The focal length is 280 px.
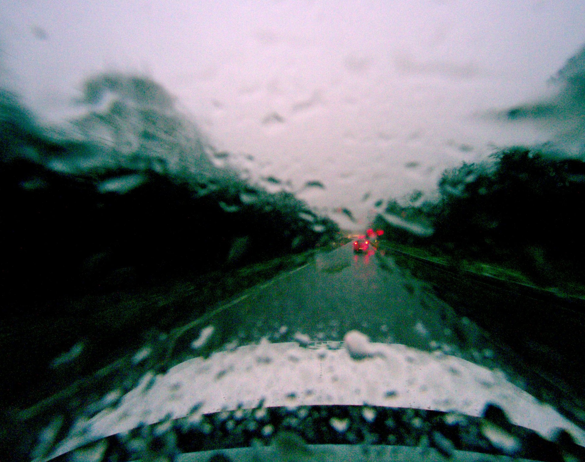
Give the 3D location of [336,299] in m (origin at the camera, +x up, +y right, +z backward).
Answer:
(-1.78, 1.18, -7.21)

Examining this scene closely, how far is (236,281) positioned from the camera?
10822 millimetres

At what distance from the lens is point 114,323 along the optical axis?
5974mm

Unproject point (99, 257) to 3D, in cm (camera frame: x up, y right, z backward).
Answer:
(-109, -783, -1222)

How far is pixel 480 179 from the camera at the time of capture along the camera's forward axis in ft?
79.3

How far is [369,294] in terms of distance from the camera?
307 inches

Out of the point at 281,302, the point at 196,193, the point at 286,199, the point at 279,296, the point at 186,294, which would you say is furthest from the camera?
the point at 286,199

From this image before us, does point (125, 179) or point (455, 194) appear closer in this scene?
point (125, 179)

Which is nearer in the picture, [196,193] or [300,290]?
[300,290]

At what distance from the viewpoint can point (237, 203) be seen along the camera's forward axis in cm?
2532

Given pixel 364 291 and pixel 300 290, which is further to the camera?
pixel 300 290

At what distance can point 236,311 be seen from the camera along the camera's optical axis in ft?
21.4

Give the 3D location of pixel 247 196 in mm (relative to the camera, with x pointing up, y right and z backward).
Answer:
(3048, -4005, -25801)

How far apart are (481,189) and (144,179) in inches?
987

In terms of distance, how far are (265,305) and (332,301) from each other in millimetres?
1690

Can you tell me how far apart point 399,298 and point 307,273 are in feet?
19.6

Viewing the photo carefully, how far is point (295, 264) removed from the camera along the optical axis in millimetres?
18470

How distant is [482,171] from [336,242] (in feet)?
80.1

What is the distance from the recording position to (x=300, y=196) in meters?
48.8

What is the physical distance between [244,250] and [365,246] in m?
12.4

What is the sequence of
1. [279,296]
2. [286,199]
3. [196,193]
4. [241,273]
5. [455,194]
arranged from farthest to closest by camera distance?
[286,199]
[455,194]
[196,193]
[241,273]
[279,296]

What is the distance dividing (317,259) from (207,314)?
1573 centimetres

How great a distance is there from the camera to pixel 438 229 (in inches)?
1765
